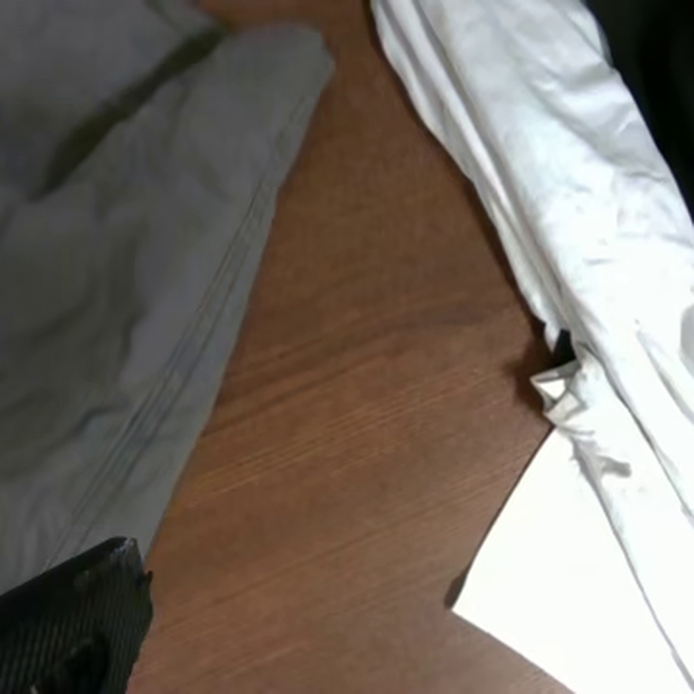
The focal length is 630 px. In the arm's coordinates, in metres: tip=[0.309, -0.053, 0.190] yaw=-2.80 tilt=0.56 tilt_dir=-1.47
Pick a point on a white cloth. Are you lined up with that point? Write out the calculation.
White cloth: at (517, 93)
Spot straight below the gripper: (374, 467)
Gap right in the image ≈ 0.059 m
Gap up in the image ≈ 0.169 m
Image right, in the arm's axes = (cos(yaw), sin(yaw)) = (cos(-2.80), sin(-2.80)) = (-0.942, -0.335)
Image up, in the arm's axes = (-sin(yaw), cos(yaw)) = (0.335, -0.942)
Move = gap right × image right + gap up × image up = 0.059 × (-0.942, -0.335) + 0.169 × (0.335, -0.942) = (0.001, -0.179) m
Target = tip + move = (0.309, -0.053) + (0.001, -0.179) = (0.310, -0.232) m
Distance to move = √(0.001² + (-0.179)²) = 0.179 m
Lined up (within 0.02 m)? 0.179 ≥ 0.02, so no
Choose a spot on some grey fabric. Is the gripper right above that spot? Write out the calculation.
Grey fabric: at (64, 133)
Spot straight below the gripper: (374, 467)
Gap right in the image ≈ -0.146 m
Gap up in the image ≈ 0.152 m
Image right, in the arm's axes = (cos(yaw), sin(yaw)) = (cos(-2.80), sin(-2.80)) = (-0.942, -0.335)
Image up, in the arm's axes = (-sin(yaw), cos(yaw)) = (0.335, -0.942)
Move = gap right × image right + gap up × image up = -0.146 × (-0.942, -0.335) + 0.152 × (0.335, -0.942) = (0.188, -0.094) m
Target = tip + move = (0.309, -0.053) + (0.188, -0.094) = (0.497, -0.147) m
Distance to move = √(0.188² + (-0.094)²) = 0.210 m
Lined up (within 0.02 m)? 0.210 ≥ 0.02, so no
